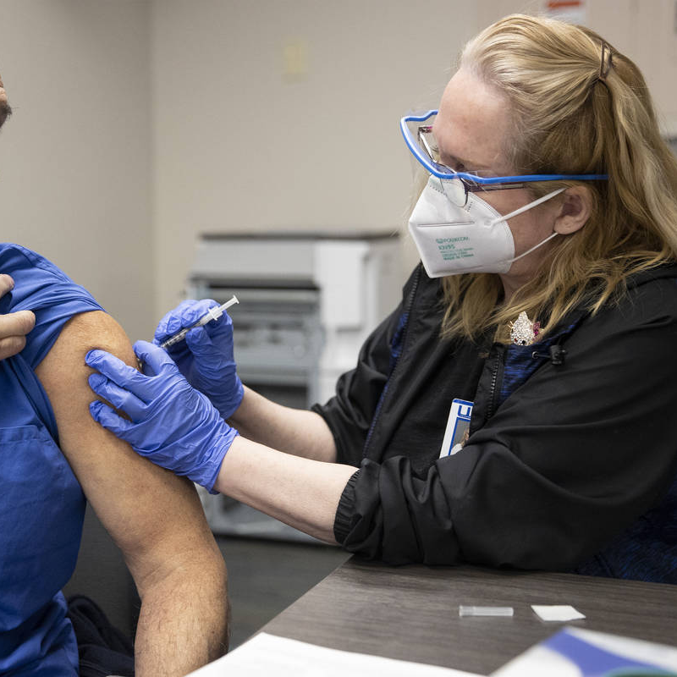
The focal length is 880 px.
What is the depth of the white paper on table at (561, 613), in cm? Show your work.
Endpoints: (534, 613), (582, 613)
True size: about 5.1 cm
Size in the image = 582 - 534 = 48 px
Depth = focal length * true size / size in the image = 880 * 5.1 / 48 = 93.5 cm
